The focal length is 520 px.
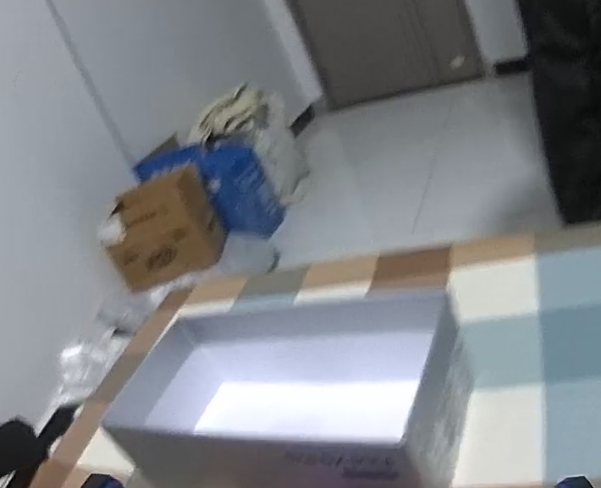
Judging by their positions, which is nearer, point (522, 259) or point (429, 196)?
point (522, 259)

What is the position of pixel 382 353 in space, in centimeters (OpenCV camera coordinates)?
(4.5, 6.1, 28.4)

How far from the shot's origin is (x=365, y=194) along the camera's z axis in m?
1.651

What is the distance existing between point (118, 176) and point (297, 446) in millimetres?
1388

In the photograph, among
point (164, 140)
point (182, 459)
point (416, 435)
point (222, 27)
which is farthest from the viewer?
point (222, 27)

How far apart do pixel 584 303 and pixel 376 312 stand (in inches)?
5.25

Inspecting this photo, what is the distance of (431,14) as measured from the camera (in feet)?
7.561

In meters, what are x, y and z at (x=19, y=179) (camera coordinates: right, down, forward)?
(-0.682, -0.180, 1.142)

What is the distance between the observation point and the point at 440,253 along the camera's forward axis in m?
0.399

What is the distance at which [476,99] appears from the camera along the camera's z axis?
212.4 centimetres

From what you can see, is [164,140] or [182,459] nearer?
[182,459]

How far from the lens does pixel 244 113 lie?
61.92 inches

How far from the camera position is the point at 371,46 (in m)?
2.494

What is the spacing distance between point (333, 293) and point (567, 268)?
0.179 meters

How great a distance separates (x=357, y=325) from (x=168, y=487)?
147 mm

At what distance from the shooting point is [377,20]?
2406 mm

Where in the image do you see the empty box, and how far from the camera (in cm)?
(301, 394), 31.4 cm

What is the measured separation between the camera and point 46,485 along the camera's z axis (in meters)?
0.328
